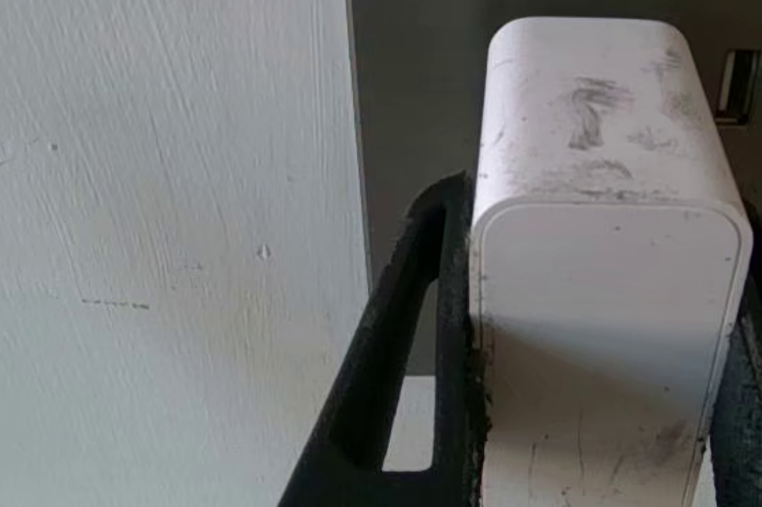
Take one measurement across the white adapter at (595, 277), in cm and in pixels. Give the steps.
Actual size ≈ 3.1 cm
Edges: (470, 274), (743, 282)
Size in pixels = √((743 - 470)² + (282 - 274)²) = 273 px
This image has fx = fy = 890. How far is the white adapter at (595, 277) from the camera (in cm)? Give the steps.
Depth = focal length · actual size / size in pixels = 890 · 3.1 / 273 = 10.1 cm
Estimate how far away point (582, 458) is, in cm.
11.5
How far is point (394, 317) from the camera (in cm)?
10.2
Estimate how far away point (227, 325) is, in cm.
18.0
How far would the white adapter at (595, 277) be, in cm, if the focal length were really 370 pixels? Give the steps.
Depth = focal length · actual size / size in pixels = 370 · 3.1 / 273 = 4.2 cm
